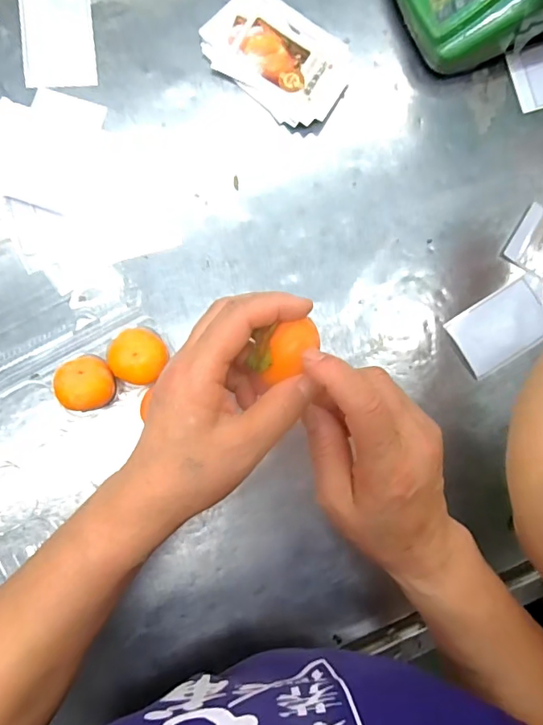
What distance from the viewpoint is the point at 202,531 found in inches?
17.40

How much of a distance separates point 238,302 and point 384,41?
0.431m

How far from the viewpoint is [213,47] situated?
487 millimetres

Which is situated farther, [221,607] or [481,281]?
[481,281]

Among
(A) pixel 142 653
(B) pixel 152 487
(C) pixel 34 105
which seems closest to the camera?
(B) pixel 152 487

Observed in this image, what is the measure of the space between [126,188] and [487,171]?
1.244ft

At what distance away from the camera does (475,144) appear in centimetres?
51.9

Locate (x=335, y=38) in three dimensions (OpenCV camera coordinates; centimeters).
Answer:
(6.6, -33.7, 50.7)

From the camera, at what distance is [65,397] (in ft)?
1.308

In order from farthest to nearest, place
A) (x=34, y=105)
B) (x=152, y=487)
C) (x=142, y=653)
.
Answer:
(x=34, y=105) > (x=142, y=653) > (x=152, y=487)

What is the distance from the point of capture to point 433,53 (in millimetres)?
497

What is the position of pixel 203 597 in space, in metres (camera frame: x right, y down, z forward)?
(-0.065, 0.224, 0.437)

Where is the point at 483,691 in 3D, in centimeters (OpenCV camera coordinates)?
(13.0, 20.2, 28.2)

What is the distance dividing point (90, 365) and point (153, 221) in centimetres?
16.0

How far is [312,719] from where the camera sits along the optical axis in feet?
0.729

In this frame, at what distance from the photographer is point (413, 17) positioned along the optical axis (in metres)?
0.496

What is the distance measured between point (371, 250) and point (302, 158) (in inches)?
4.64

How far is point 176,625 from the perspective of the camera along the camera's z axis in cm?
43.0

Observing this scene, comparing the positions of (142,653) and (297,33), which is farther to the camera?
(297,33)

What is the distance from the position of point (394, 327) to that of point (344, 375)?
0.259m

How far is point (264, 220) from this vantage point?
48.2 cm

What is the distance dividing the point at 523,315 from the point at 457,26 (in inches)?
11.45
